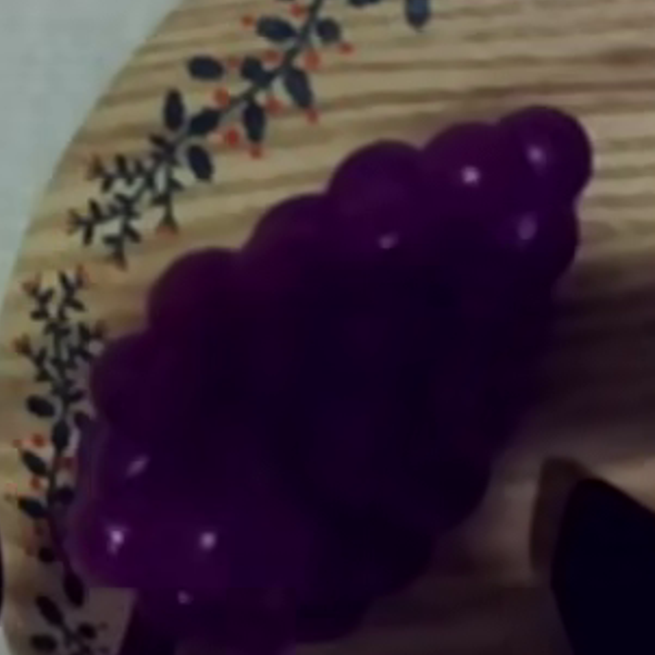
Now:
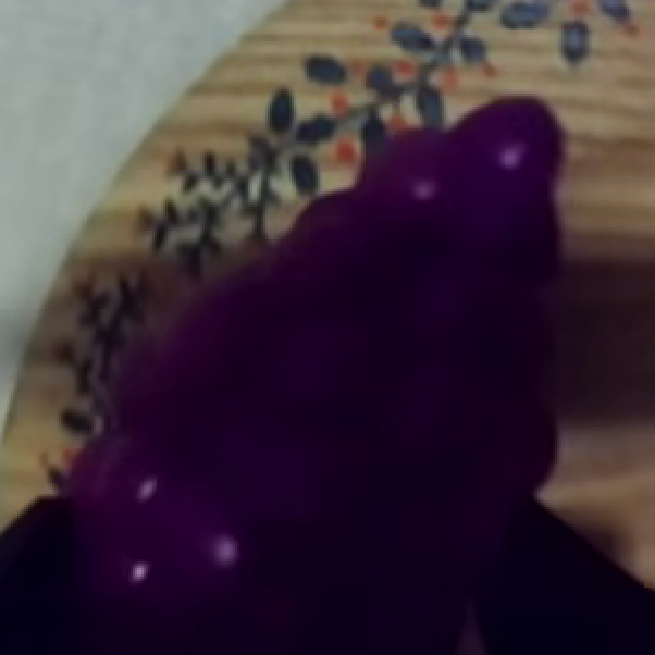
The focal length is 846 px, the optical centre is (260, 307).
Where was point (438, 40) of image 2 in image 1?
[297, 26]
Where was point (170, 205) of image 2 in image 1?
[94, 204]
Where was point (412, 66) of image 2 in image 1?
[278, 53]
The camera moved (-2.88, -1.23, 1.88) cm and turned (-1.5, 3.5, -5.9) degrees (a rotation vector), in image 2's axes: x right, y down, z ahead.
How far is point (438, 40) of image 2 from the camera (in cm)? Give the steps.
Match in image 1: (297, 26)
Lens distortion: too large to triangulate
Depth by eye ≈ 14.5 cm
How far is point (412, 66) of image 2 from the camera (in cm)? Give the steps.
Match in image 1: (278, 53)
Lens distortion: too large to triangulate
Depth by eye ≈ 14.7 cm
